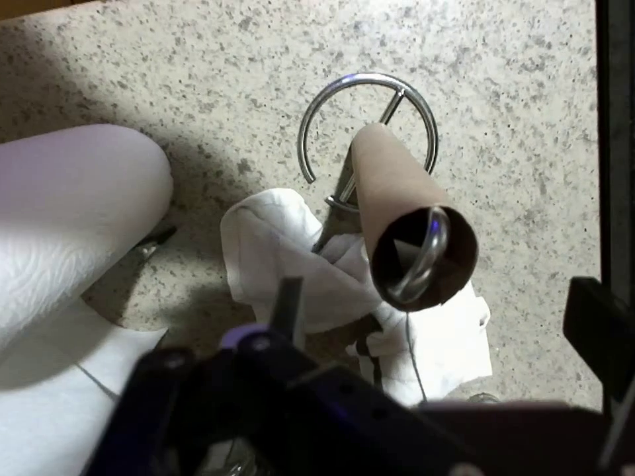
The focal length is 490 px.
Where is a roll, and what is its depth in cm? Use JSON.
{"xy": [37, 205], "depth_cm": 27.8}
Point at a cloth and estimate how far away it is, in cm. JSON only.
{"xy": [425, 354], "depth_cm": 48.2}
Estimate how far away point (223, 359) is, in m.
0.12
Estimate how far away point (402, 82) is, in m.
0.44
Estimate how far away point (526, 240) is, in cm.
50.2
